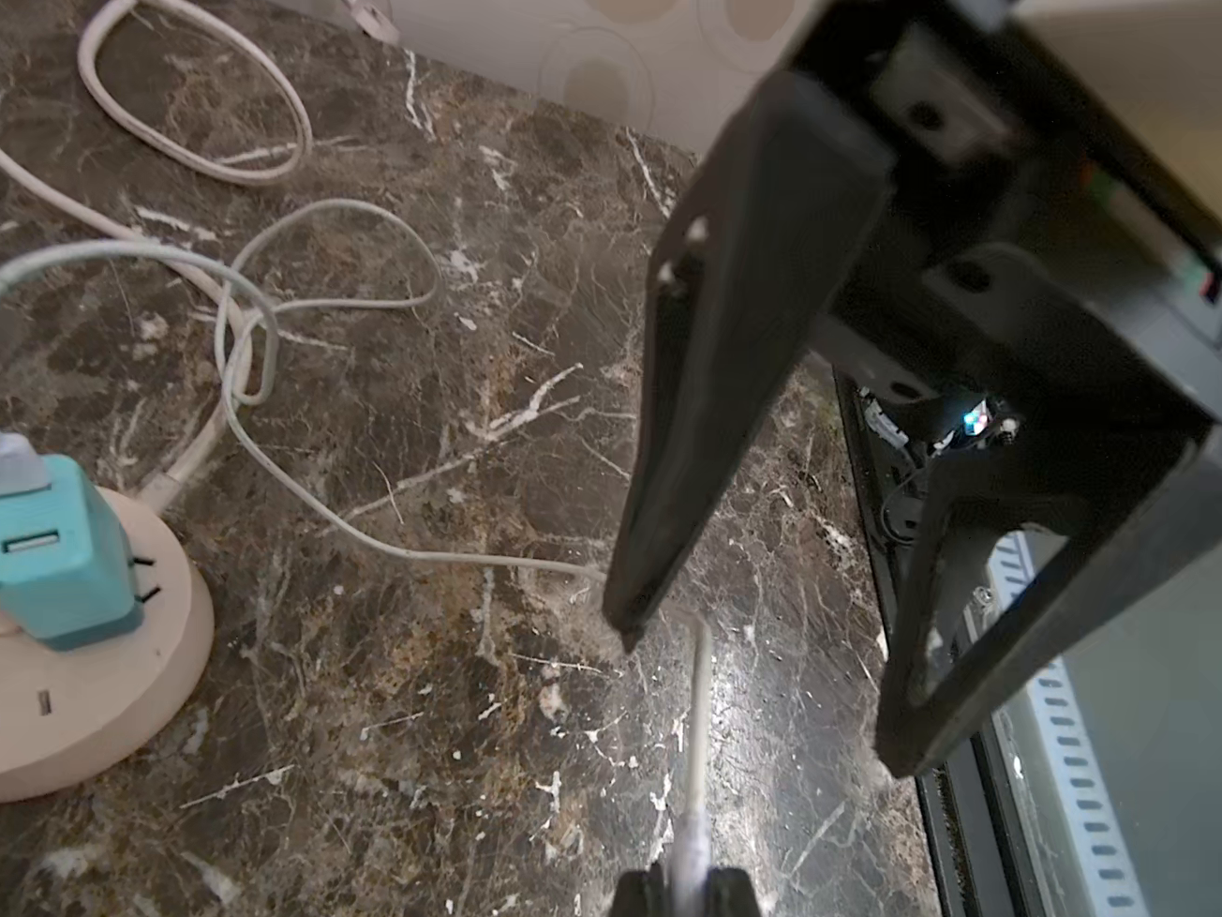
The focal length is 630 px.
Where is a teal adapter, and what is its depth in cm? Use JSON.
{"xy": [48, 536], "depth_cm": 18.2}
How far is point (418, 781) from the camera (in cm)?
25.0
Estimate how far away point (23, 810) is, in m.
0.208
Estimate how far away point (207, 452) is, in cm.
27.2
